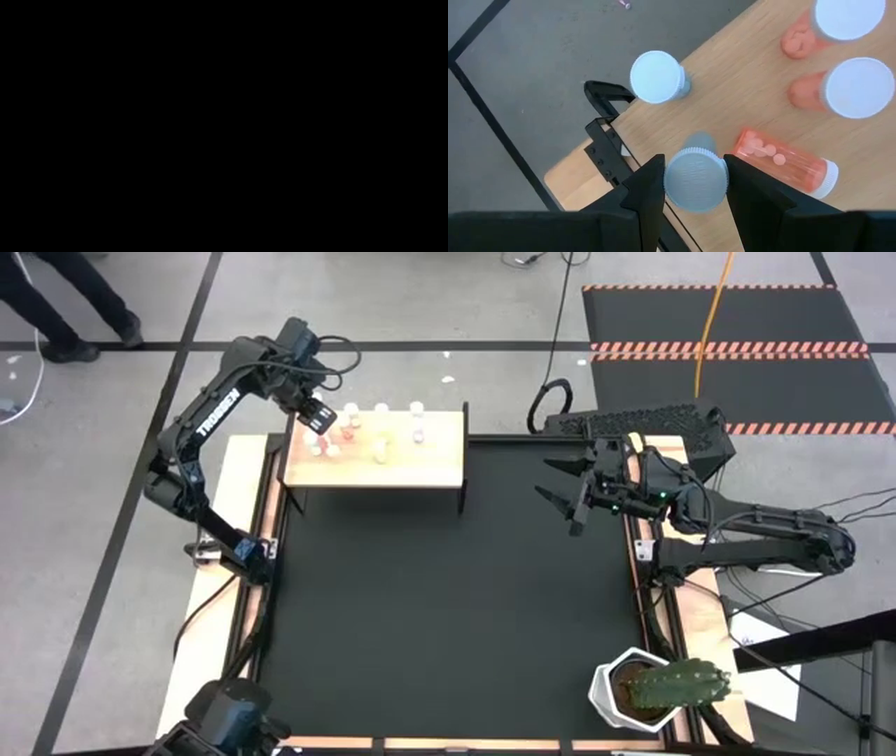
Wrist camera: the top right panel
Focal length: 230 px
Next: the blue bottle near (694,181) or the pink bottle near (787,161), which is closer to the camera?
blue bottle
